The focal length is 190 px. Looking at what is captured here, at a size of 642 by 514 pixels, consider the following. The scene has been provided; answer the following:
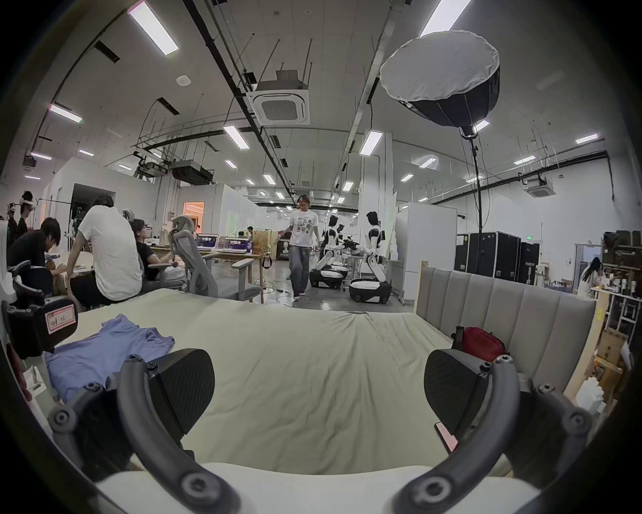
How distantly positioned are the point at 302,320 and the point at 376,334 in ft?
1.359

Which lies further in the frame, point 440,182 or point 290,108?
point 440,182

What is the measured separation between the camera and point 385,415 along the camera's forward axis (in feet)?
1.244

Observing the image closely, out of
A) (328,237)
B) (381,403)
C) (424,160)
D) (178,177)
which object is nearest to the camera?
(381,403)

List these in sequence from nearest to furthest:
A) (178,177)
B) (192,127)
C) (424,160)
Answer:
(192,127) < (178,177) < (424,160)

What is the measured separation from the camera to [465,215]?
6.186m

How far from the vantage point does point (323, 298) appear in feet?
10.565

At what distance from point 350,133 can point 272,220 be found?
16.039 ft

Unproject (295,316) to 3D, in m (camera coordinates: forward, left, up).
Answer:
(1.098, 0.156, -0.351)

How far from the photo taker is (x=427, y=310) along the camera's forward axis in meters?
1.055

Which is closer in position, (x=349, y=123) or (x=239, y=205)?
(x=349, y=123)

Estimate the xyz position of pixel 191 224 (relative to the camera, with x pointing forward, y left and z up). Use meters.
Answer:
(1.059, 0.860, 0.218)

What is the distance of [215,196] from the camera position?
6.351 m

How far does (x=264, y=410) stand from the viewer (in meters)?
0.377

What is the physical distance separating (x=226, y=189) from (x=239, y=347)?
736.3cm

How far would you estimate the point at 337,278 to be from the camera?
12.741 ft

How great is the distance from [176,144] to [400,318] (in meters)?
8.804

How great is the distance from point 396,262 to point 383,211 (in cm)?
292.6

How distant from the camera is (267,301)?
281.4cm

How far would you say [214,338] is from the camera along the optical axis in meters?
0.689

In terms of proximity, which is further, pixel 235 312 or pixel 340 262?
pixel 340 262

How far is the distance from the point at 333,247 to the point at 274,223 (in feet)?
15.964

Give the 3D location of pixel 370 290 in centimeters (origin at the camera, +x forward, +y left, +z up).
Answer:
(296.7, -79.5, -52.8)
